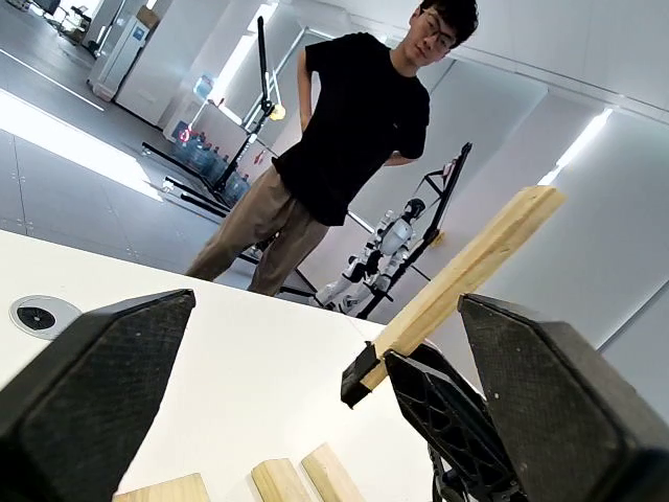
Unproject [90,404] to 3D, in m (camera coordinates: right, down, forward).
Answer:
(-0.044, 0.023, 0.057)

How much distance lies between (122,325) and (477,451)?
155 mm

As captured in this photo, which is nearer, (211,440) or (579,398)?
(579,398)

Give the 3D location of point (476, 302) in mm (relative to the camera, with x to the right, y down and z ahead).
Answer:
(40, 8, 89)

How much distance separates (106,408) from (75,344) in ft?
0.046

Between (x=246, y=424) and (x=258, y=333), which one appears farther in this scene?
(x=258, y=333)

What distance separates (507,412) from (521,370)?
0.040 feet

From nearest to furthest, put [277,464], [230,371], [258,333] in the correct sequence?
[277,464] < [230,371] < [258,333]

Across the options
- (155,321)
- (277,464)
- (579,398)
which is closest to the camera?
(579,398)

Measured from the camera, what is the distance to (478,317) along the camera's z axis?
0.288 feet

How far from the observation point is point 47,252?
0.362 meters

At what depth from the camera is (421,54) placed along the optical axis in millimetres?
1134

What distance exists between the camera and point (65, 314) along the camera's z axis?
311 mm

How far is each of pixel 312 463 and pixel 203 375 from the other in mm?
155

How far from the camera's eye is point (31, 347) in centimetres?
26.3

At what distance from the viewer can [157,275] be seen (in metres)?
0.465

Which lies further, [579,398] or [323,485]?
[323,485]

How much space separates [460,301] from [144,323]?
0.290 feet

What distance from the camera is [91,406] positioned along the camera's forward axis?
0.057 m

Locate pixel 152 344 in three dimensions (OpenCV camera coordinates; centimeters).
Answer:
(-4.5, 1.7, 7.8)

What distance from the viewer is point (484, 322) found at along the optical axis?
8.4cm

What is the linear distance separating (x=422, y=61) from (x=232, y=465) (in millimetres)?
1346

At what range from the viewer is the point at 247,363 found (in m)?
0.437
